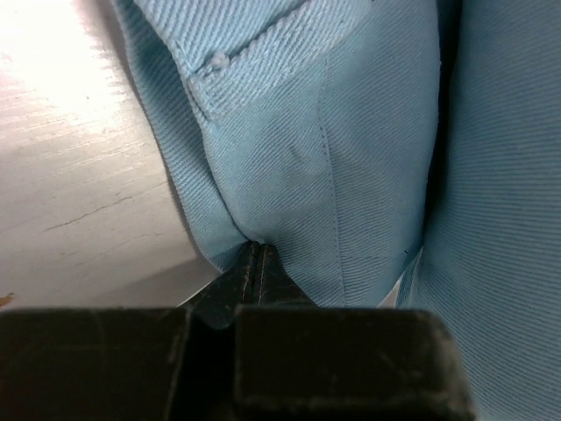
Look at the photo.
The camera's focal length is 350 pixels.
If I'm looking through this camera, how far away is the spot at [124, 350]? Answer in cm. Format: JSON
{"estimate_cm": 3.2}
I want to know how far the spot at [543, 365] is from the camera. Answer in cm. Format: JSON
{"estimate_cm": 10.5}
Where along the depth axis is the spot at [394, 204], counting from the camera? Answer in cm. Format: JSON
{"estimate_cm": 13.2}
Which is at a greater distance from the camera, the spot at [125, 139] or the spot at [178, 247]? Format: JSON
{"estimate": "spot at [178, 247]"}
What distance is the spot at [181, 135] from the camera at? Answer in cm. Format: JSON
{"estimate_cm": 9.1}
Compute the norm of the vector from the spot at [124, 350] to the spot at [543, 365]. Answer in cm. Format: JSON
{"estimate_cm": 12.5}
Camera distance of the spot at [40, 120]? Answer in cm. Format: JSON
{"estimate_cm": 6.9}
